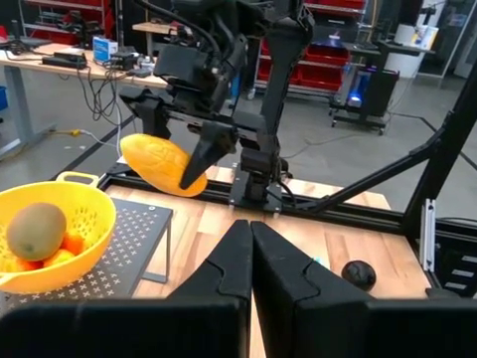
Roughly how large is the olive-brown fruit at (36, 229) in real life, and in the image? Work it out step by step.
Real size ≈ 5.7 cm
Edge pixels: (36, 204), (36, 261)
Size in pixels = 261 - 204 = 57 px
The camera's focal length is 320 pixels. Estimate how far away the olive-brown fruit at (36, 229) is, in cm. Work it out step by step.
Distance from the camera = focal length × real size / size in pixels = 320 × 5.7 / 57 = 32.0 cm
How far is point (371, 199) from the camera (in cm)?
86.6
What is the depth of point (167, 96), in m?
0.37
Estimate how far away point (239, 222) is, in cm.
10.5
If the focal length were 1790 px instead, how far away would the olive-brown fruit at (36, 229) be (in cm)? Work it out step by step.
Distance from the camera = focal length × real size / size in pixels = 1790 × 5.7 / 57 = 179.0 cm
